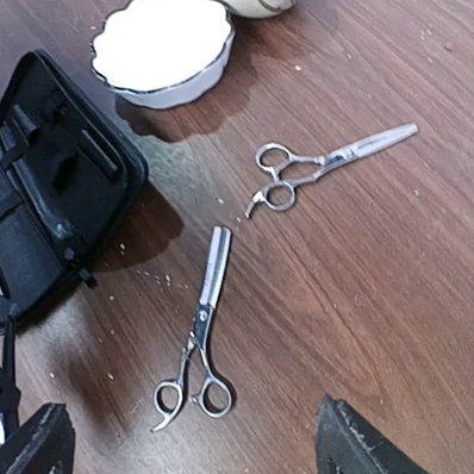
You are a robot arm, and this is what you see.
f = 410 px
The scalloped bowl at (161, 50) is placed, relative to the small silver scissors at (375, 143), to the left in this shot.
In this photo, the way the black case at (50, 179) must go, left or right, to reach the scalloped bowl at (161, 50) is right.
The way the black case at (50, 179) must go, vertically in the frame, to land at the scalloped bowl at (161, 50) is up.
